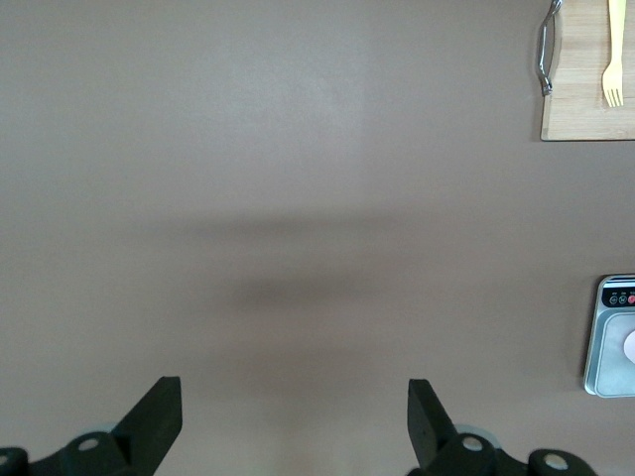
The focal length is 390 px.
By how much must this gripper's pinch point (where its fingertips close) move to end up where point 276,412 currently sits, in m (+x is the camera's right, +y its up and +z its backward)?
(-0.060, -0.207, -0.443)

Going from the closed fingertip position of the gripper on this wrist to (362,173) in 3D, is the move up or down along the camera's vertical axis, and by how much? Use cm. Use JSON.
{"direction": "up", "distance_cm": 15.7}

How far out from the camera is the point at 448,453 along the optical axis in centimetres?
10.1

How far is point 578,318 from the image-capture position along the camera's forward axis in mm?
605

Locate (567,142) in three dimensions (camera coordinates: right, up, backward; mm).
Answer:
(348, 141, -538)

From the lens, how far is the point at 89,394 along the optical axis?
58.0 cm

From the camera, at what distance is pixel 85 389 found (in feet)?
1.894

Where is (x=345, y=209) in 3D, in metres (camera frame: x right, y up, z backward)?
(0.035, 0.046, -0.540)

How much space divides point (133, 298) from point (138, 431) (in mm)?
484

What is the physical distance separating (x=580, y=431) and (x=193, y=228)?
72.4 cm

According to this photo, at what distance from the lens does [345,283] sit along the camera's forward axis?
56.5 centimetres

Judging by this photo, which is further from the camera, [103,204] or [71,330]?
[71,330]

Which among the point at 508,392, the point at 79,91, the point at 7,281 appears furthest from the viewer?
the point at 508,392

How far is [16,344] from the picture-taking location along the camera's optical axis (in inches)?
21.79

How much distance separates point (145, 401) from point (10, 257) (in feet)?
1.771

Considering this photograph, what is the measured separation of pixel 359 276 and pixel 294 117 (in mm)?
240

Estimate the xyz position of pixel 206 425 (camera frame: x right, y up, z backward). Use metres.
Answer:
(-0.180, -0.291, -0.606)

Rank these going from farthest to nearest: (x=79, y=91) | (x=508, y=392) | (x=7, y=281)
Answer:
(x=508, y=392), (x=7, y=281), (x=79, y=91)

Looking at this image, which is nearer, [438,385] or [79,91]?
[79,91]

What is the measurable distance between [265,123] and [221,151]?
0.069m

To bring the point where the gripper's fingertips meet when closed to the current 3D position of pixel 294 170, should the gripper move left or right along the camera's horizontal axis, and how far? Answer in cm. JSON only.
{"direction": "left", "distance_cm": 2.5}

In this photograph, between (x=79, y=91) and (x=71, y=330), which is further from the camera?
(x=71, y=330)

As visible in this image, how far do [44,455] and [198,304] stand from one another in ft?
1.167

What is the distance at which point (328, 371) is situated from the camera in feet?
1.959

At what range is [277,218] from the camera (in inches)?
21.11

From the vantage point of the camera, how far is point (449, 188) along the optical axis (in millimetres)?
543

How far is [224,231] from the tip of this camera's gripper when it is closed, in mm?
399
